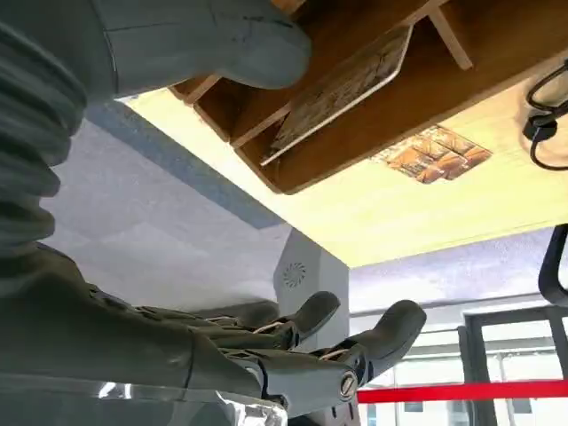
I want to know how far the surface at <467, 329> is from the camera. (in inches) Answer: Estimated at 131.1 in.
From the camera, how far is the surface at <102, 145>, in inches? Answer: Its depth is about 64.3 in.
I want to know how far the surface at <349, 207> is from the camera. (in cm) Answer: 45.5 cm.
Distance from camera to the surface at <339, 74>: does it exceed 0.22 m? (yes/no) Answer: No
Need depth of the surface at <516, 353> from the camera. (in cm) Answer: Its depth is about 309.4 cm.
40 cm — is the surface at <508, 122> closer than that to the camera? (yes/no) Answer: Yes
